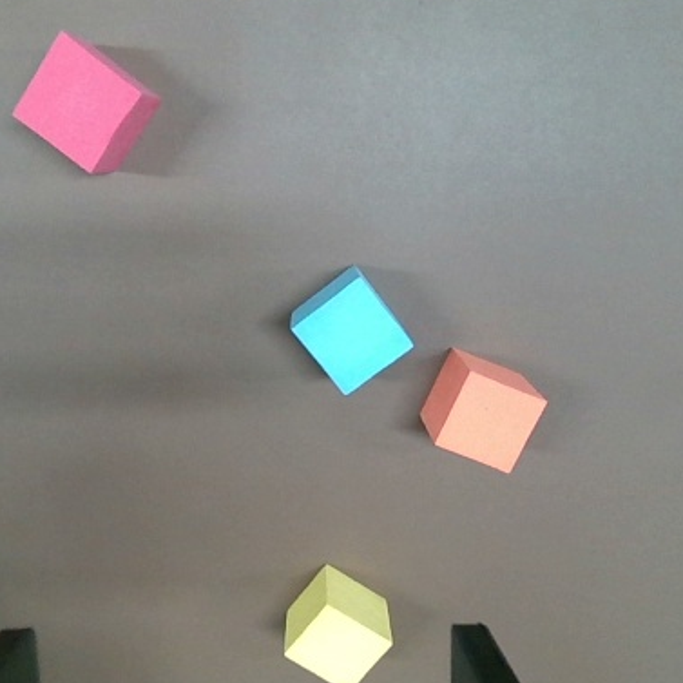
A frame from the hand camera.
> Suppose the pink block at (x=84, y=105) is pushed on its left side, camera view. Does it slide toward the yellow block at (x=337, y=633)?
Yes
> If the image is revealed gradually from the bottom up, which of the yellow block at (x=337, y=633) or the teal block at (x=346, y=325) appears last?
The teal block
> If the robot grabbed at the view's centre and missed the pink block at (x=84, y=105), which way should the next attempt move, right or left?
Left
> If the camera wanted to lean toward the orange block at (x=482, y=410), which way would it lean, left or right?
Right
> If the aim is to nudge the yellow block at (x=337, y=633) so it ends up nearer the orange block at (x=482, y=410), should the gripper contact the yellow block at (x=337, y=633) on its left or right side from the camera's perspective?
Left
